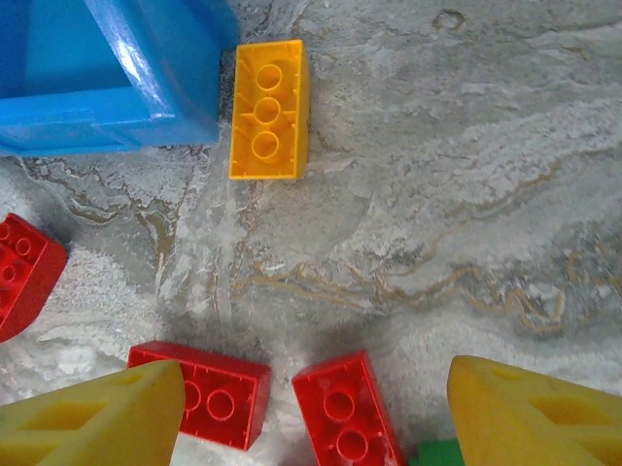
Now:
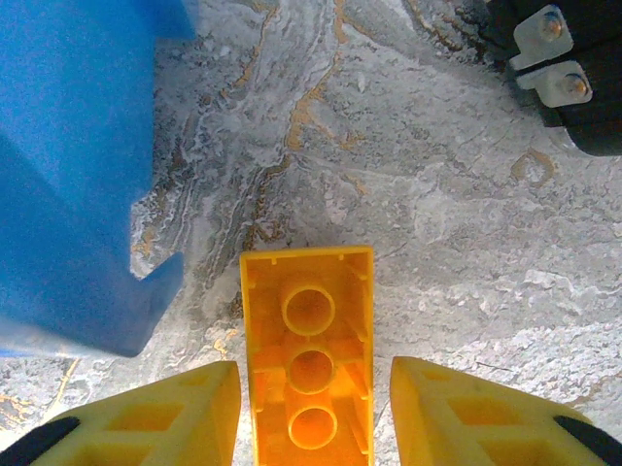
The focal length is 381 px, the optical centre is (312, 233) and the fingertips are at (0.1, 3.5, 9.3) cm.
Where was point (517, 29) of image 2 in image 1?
out of view
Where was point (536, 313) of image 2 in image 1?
[479, 113]
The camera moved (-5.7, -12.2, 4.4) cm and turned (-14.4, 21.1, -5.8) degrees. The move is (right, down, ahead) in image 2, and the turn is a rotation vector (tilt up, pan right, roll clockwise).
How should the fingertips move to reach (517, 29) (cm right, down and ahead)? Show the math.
Same point in image 1: out of view, so can't triangulate
Depth ≈ 8.9 cm
Right of the camera = (x − centre x) × depth / focal length = (517 − 312) × 8.9 / 381 = 4.8 cm
Down from the camera = (y − centre y) × depth / focal length = (29 − 233) × 8.9 / 381 = -4.8 cm
Offset = (right, down, depth) − fingertips = (4.8, -4.8, 8.9) − (0.1, 3.5, 9.3) = (4.7, -8.3, -0.4) cm
Would closing now pinch that exact spot? no
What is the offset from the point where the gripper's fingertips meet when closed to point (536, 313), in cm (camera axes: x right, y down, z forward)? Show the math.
Same point in image 1: (479, 113)
Lens distortion: small
With the camera's turn undone = (479, 113) rotated by (14.4, -21.1, 5.8) degrees = (354, 25)
Shift in y = 25 − 313 = -288 px
Pixels from centre = 25 − 233 = -208 px
Depth = (focal length × move down − pixels from centre × move ahead) / shift = (381 × (-12.2) − (-208) × 4.4) / (-288) = (-4648.2 − (-915.2)) / (-288) = -3733 / (-288) = 13.0 cm
Right of the camera ≈ 7.8 cm
Down from the camera ≈ 2.8 cm
Offset = (right, down, depth) − fingertips = (7.8, 2.8, 13.0) − (0.1, 3.5, 9.3) = (7.7, -0.7, 3.7) cm
Would closing now pinch that exact spot? no
